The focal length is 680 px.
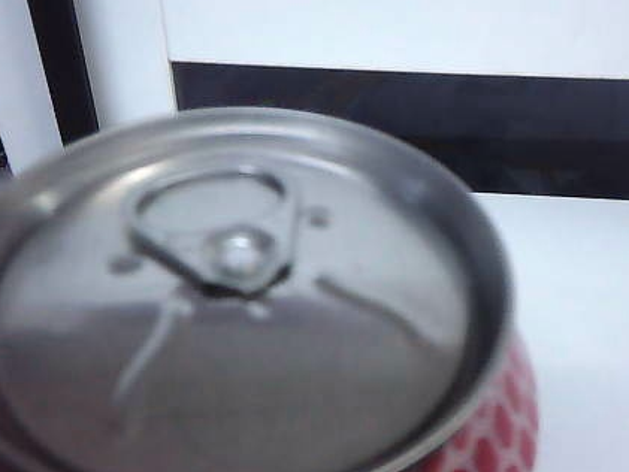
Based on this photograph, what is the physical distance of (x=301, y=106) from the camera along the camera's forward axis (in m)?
0.259

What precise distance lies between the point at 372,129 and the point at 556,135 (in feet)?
0.242

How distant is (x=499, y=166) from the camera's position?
279 millimetres

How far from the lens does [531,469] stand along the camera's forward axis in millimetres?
175

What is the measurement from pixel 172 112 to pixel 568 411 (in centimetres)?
17.3

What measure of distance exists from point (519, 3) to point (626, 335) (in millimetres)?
115

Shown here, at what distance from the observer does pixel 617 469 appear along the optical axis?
0.580 feet

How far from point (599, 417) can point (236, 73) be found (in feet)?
0.545

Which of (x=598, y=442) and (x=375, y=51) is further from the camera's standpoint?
(x=375, y=51)

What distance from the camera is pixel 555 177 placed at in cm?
28.3

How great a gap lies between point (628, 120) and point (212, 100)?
0.161 meters

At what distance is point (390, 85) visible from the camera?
25.2cm

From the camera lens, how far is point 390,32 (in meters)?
0.235

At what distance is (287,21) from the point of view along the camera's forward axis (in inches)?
9.19

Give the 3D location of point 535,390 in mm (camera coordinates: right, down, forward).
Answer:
(64, 45, 194)

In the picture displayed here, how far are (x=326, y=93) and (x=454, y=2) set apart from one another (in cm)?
5.6

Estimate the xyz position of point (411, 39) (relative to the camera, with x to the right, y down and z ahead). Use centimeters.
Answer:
(3.4, -6.9, 23.8)

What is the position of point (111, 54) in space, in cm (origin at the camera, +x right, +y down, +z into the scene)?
(-7.1, -6.4, 24.3)

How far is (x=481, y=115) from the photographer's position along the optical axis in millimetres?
262
